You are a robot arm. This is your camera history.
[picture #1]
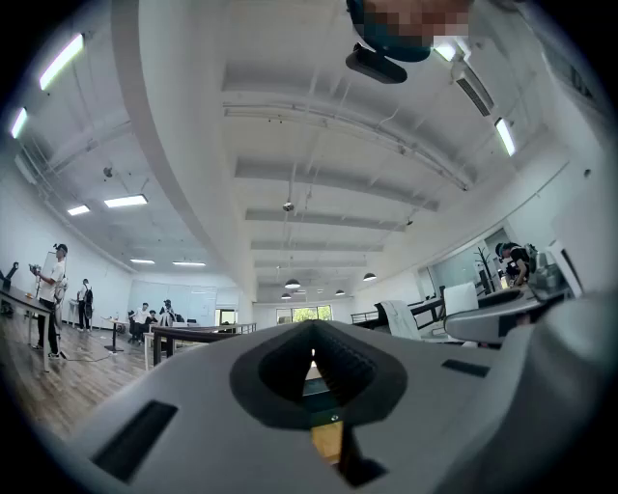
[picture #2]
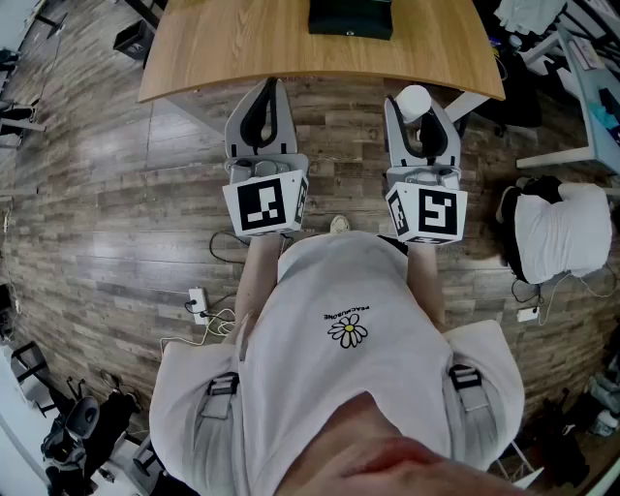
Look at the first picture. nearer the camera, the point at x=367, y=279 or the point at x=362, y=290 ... The point at x=367, y=279
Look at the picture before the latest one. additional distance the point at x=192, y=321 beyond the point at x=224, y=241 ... 1.77 m
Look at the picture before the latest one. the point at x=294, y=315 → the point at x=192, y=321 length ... 4.09 m
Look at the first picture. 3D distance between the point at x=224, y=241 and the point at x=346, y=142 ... 2.65 m
